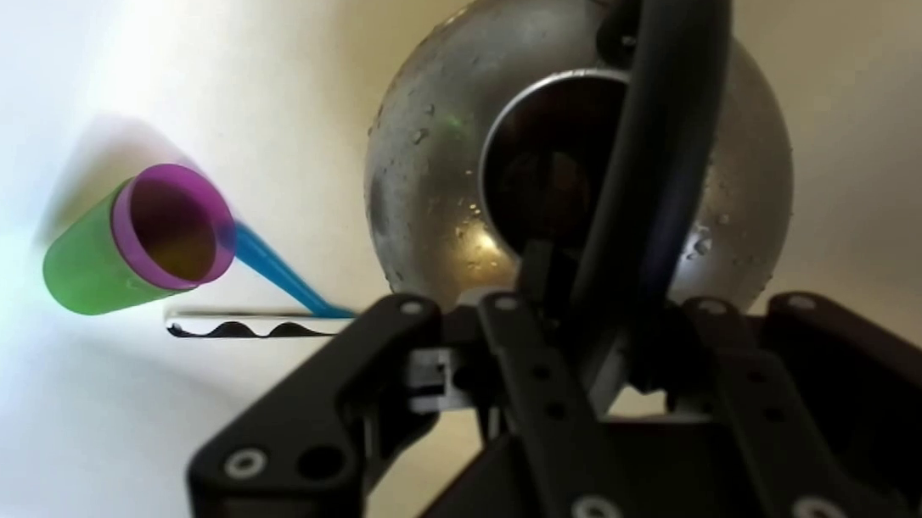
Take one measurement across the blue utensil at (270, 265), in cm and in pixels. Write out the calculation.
Actual size ≈ 9.0 cm
Edge pixels: (235, 236), (334, 318)
Size in pixels = sqrt((334 - 235)^2 + (318 - 236)^2) = 129 px
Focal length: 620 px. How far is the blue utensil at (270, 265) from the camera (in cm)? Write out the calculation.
Distance from the camera = focal length * actual size / size in pixels = 620 * 9.0 / 129 = 43.3 cm
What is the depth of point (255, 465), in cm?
8.4
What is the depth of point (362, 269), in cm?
42.9
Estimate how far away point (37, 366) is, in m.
0.414
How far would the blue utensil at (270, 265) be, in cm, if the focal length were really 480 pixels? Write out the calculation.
Distance from the camera = focal length * actual size / size in pixels = 480 * 9.0 / 129 = 33.5 cm
